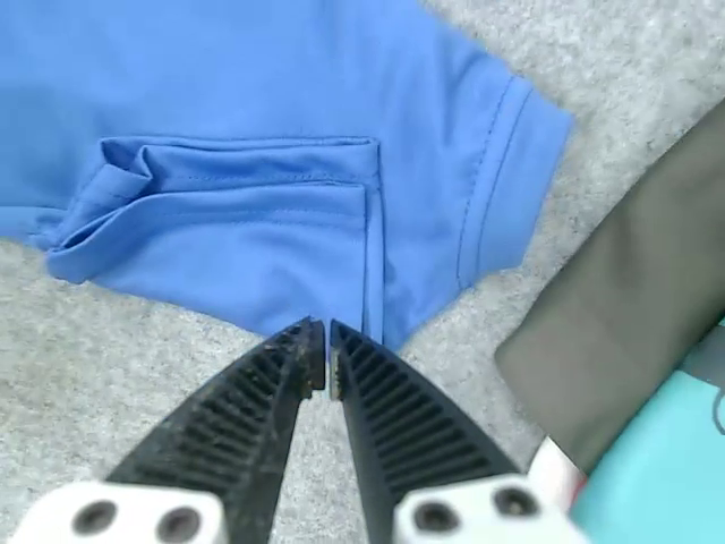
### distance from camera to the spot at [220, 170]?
Somewhere near 0.181 m.

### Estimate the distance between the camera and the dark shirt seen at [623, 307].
Approximately 0.189 m.

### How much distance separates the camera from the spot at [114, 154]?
It's about 0.182 m away.

